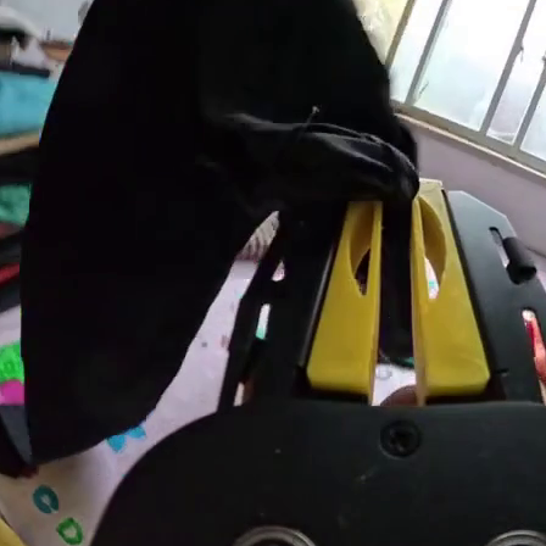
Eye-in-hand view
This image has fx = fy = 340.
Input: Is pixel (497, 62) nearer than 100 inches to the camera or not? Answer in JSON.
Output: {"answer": true}
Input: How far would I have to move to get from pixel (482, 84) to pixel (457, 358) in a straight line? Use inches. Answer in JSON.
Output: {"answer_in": 81.6}
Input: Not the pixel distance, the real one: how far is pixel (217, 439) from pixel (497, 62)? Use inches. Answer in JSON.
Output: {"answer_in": 83.7}
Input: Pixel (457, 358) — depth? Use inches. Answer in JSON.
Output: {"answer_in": 2.5}
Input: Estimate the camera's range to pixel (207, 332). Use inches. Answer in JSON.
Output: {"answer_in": 33.7}
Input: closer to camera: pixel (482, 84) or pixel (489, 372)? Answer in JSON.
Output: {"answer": "pixel (489, 372)"}
